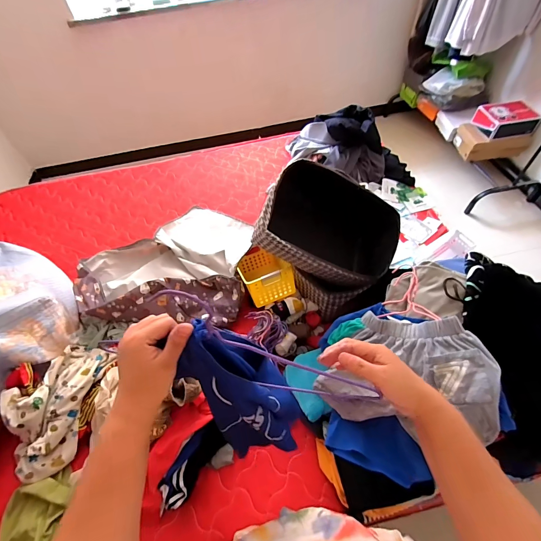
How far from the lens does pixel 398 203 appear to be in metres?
1.41

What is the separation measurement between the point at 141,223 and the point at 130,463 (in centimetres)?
133.2

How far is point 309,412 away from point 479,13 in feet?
6.71

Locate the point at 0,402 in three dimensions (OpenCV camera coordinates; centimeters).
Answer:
(-80.7, 39.5, 89.2)

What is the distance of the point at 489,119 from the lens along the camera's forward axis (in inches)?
70.59

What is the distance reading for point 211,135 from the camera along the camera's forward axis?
2.48 metres

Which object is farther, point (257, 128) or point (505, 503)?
point (257, 128)

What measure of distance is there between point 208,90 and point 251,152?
3.204 feet

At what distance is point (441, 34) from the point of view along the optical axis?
1.83 metres

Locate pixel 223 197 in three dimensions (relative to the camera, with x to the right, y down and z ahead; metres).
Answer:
(-0.239, -0.364, 1.542)

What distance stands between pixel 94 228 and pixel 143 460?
140.4cm

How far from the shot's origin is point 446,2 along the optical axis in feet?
5.77

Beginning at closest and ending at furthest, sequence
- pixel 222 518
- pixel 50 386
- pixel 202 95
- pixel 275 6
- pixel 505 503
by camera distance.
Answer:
pixel 505 503
pixel 222 518
pixel 50 386
pixel 275 6
pixel 202 95

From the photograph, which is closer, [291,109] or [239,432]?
[239,432]

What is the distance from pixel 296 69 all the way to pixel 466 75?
1.09m

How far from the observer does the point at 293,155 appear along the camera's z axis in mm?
1531

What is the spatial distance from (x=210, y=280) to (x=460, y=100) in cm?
215.0

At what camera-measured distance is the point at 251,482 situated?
847mm

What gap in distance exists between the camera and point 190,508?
833mm

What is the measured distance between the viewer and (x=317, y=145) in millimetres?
1519

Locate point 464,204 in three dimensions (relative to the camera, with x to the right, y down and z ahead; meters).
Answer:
(1.150, -0.388, 1.852)

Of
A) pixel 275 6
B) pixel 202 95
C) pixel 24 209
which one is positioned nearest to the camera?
pixel 24 209
